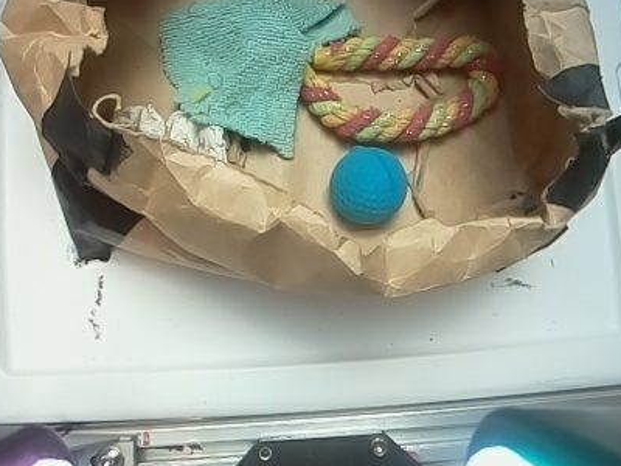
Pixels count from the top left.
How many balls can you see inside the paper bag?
Just one
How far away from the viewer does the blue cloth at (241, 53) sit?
11.4 in
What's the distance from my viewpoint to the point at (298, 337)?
11.0 in
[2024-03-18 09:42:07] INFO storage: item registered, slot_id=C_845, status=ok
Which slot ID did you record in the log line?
C_845
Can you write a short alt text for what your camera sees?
An open brown paper bag on a white surface holds a cloth, a colorful twisted loop and a ball.
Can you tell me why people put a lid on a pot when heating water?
A lid keeps the heat in, so the water boils faster.
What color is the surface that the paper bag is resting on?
The surface under the bag is white.
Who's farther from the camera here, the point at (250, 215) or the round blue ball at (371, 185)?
The round blue ball
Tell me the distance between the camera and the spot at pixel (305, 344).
11.0 in
